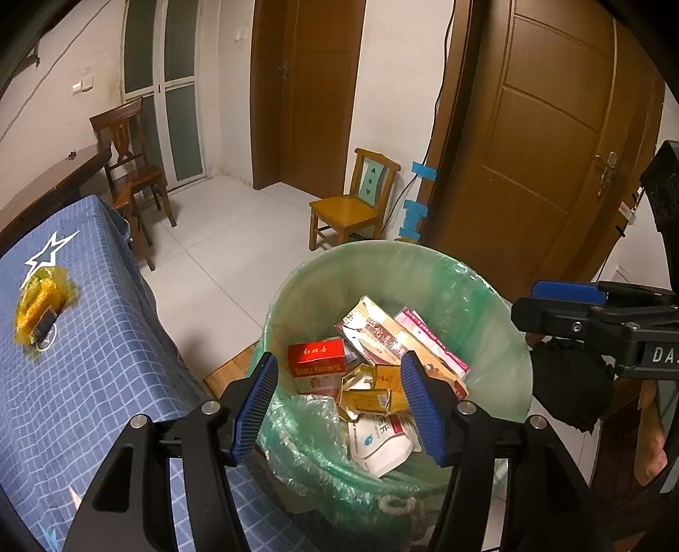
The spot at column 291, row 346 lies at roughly 8.7 in from the camera.
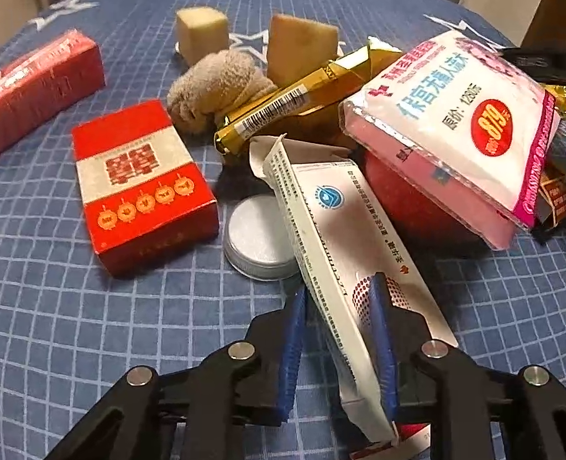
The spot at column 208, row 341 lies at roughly 5.0 in from the camera.
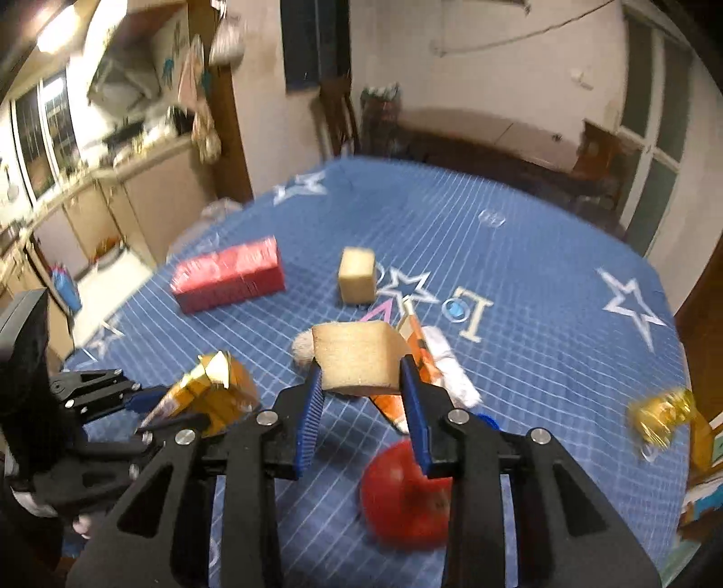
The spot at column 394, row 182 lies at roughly 19.2 in from the camera.
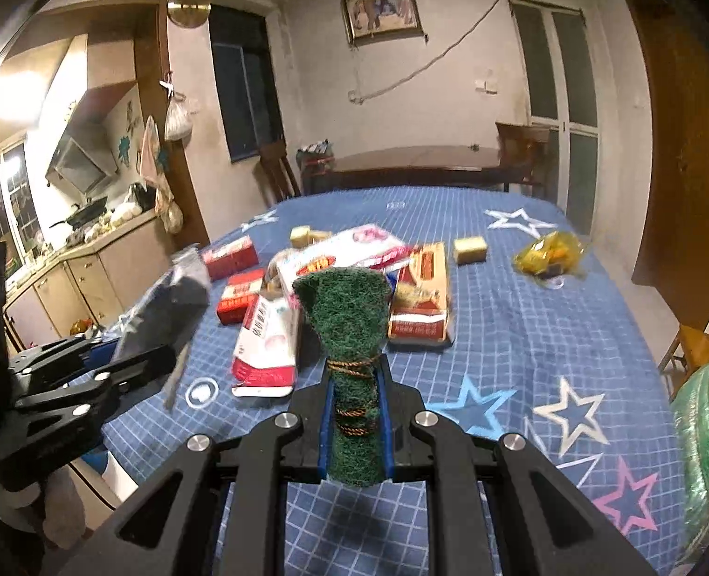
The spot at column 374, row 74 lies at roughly 71.3 in from the camera.
